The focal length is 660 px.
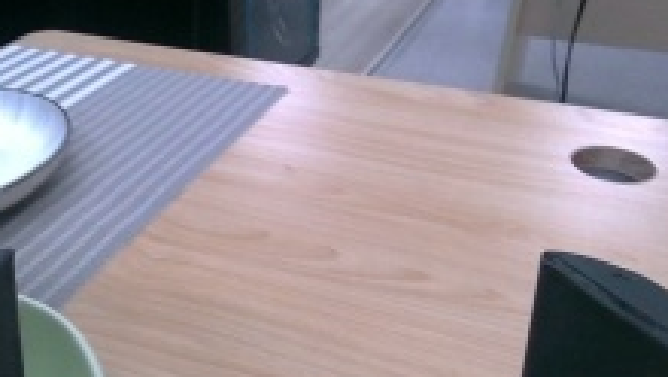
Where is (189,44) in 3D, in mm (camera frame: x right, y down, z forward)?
(-336, -333, 1525)

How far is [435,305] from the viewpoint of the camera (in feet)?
1.101

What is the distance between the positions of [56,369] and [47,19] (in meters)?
1.495

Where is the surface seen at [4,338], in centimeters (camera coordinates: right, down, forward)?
(-4.1, 1.9, 7.7)

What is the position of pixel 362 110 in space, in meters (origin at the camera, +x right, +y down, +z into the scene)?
(0.020, -0.058, 0.524)

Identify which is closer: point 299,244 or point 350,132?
point 299,244

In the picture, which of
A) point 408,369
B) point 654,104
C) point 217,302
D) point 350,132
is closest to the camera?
point 408,369

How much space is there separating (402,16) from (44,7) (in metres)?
1.663

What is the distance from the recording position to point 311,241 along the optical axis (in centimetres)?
37.4

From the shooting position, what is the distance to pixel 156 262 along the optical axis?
13.79 inches

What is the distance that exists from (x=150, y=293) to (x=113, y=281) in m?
0.023

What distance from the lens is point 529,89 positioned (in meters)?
1.766

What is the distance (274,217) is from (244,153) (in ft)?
0.264

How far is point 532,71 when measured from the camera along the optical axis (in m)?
1.735

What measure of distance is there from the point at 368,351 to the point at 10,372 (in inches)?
9.43

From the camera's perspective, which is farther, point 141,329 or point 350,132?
point 350,132

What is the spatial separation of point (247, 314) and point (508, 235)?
15.9cm

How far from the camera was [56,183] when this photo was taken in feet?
1.354

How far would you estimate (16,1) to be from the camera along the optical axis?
1398 mm

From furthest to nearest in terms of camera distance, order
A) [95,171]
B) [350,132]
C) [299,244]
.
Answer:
1. [350,132]
2. [95,171]
3. [299,244]

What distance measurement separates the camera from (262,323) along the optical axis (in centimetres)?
31.6

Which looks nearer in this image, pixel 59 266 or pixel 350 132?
pixel 59 266

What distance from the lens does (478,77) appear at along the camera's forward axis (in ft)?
7.511
